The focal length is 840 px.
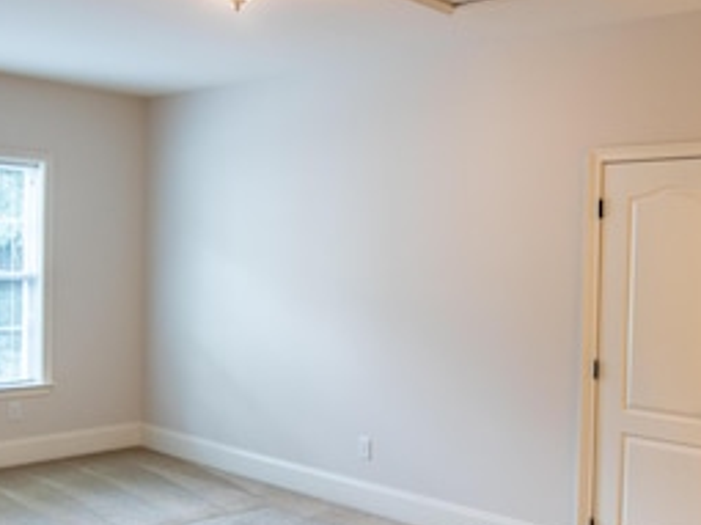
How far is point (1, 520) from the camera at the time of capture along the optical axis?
15.6 feet

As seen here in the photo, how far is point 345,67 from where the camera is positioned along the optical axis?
534cm

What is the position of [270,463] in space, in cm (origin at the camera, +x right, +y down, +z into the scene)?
(-56, 140, 576)

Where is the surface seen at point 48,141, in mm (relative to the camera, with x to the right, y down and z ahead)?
(-2230, -884, 6107)

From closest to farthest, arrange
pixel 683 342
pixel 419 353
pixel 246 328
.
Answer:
1. pixel 683 342
2. pixel 419 353
3. pixel 246 328

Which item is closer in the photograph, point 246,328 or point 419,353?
point 419,353

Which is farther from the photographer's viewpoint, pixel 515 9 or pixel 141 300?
pixel 141 300

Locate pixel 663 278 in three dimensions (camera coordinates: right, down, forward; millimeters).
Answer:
(1484, 84, 4068)

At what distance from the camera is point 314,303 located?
18.2 feet

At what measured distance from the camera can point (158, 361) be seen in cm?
663

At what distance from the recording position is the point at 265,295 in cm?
583

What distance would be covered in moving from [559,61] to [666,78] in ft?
1.84

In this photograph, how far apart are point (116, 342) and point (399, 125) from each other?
301 cm

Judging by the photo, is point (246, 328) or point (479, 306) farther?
point (246, 328)

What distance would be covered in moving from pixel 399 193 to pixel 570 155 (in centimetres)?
109

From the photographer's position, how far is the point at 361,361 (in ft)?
17.3

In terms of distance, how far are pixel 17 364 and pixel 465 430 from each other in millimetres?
3409

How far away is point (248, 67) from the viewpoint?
5504 mm

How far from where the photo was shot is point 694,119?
4.00 meters

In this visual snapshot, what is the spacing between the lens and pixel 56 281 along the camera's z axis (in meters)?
6.18

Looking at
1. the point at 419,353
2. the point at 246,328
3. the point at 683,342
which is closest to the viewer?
the point at 683,342

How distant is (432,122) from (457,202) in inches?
19.5

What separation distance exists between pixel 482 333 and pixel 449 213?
712mm
